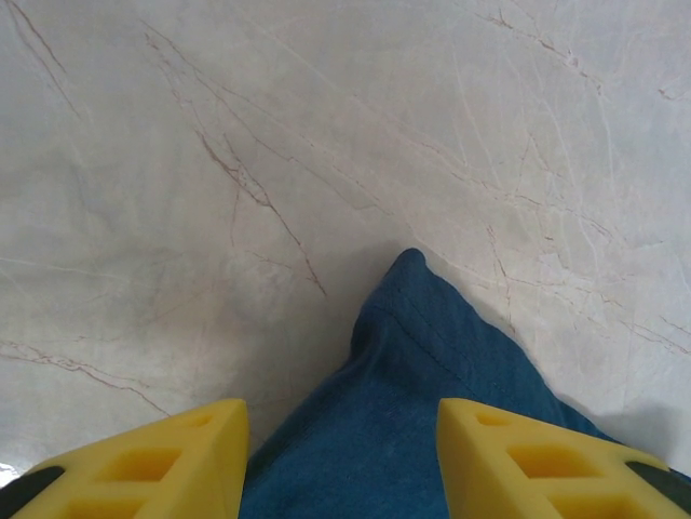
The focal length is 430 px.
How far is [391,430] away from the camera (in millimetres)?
113

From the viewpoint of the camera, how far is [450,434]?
83 mm

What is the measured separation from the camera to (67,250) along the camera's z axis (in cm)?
9.8

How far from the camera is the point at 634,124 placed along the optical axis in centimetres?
12.9

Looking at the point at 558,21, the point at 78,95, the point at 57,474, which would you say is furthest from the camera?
the point at 558,21

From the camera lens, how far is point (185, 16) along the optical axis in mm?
96

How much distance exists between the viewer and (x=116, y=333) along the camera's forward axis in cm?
10.4

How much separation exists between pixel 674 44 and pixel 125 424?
0.625 ft

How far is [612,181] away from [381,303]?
8.5 centimetres

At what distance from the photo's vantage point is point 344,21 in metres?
0.104

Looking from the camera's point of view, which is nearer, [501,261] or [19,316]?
[19,316]

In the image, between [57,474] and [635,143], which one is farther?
[635,143]

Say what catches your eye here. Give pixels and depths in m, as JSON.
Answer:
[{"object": "navy t-shirt", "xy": [410, 357], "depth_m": 0.110}]

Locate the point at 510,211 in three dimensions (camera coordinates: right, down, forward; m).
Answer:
(0.050, -0.015, 0.124)

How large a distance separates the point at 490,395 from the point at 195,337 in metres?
0.082

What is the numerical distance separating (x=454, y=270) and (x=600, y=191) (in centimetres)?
5.4

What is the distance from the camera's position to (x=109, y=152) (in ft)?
0.318

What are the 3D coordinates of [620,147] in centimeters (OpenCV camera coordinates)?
(8.6, -3.5, 12.9)
